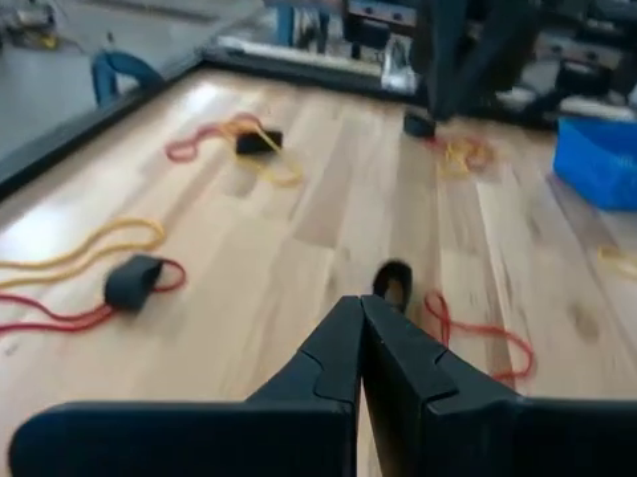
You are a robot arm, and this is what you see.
the blue basket at 632,166 side relative to gripper (left/right) = right
remaining stroke from the jaw tips to the blue basket at 632,166 (mm) = 332
